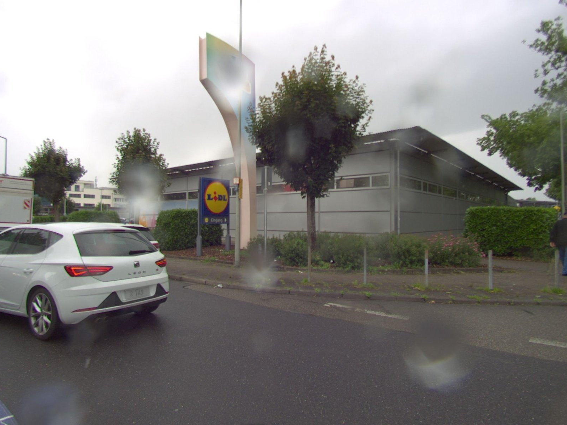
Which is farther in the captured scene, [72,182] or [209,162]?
[72,182]

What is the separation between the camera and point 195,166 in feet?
75.1

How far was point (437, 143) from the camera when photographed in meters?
17.3

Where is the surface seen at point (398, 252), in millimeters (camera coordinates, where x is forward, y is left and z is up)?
(10162, -3193, -1082)

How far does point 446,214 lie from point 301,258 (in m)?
15.3

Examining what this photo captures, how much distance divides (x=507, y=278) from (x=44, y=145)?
29.9 metres

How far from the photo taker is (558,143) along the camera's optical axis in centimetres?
2382

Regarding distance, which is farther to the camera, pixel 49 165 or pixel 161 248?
pixel 49 165

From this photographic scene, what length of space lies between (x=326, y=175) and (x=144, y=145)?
40.6 ft

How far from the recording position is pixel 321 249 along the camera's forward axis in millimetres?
12585

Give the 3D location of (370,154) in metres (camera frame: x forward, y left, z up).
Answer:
(16.75, -3.99, 2.59)

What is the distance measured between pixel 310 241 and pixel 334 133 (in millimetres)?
3994

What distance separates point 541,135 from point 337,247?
74.8 feet

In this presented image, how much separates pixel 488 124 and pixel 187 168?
24.4 metres

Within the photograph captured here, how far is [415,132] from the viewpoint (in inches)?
590

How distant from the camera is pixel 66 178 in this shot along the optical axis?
2575cm

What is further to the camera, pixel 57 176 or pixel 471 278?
pixel 57 176

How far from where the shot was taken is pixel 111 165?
18759mm

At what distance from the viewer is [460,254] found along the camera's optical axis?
10.5 metres

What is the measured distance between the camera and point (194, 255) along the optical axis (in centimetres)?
1365

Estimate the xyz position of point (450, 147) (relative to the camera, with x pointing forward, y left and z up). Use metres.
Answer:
(18.36, -8.31, 3.15)

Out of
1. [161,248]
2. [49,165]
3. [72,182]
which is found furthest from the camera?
[72,182]

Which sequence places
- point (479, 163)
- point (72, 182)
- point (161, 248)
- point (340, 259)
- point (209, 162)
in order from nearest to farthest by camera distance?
point (161, 248) < point (340, 259) < point (209, 162) < point (479, 163) < point (72, 182)
